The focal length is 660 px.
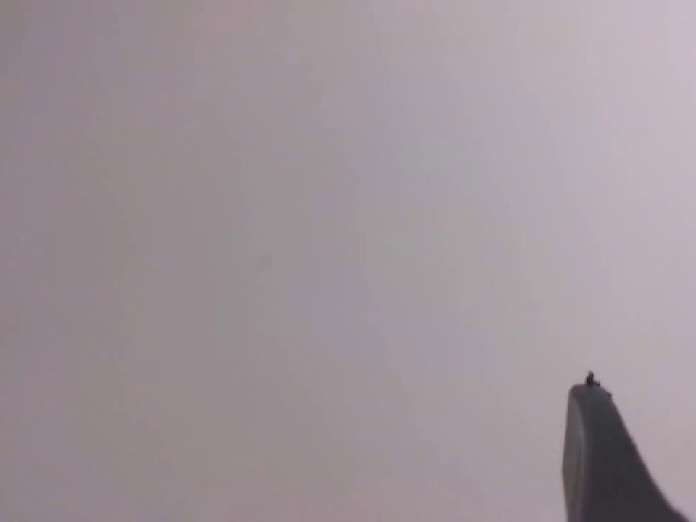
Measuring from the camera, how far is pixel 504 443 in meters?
0.45

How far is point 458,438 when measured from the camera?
453mm

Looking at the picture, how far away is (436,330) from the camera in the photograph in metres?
0.45

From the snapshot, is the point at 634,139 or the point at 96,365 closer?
the point at 634,139

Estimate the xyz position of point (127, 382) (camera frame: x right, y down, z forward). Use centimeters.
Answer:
(-15.1, 8.4, 46.8)

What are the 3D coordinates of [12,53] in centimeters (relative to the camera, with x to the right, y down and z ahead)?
(-22.2, -13.8, 46.2)

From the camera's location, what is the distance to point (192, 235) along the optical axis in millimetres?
461

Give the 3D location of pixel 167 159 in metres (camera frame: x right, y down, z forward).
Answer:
(-0.121, -0.068, 0.460)

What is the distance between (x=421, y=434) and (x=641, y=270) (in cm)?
19.1

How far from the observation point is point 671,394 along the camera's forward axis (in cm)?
43.9

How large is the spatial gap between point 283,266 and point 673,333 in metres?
0.27

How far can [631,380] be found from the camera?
17.38 inches

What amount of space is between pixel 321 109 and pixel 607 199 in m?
0.20

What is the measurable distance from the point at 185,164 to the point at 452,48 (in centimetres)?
19.6

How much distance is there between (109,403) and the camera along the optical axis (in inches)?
18.49

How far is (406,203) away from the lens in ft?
1.48

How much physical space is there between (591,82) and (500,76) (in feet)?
0.20

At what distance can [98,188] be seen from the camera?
1.520ft

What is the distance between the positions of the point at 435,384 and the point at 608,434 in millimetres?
368
